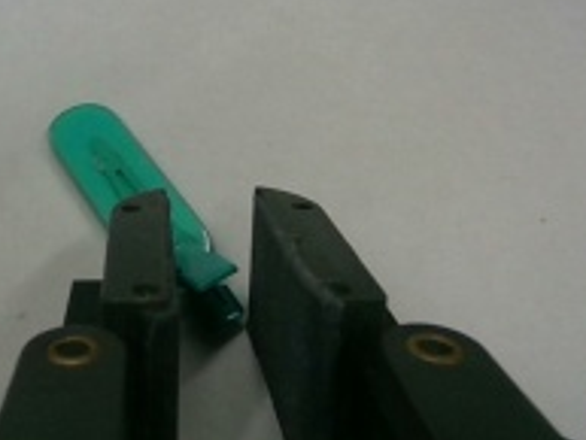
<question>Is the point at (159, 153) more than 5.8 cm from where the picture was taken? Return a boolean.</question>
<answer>true</answer>
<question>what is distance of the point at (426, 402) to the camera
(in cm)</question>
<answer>6.3 cm</answer>
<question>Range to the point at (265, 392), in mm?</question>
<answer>107 mm</answer>
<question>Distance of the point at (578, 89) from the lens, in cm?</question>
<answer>15.0 cm</answer>
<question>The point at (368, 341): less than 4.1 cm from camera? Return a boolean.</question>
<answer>false</answer>
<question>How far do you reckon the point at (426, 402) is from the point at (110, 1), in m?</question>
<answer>0.123 m</answer>
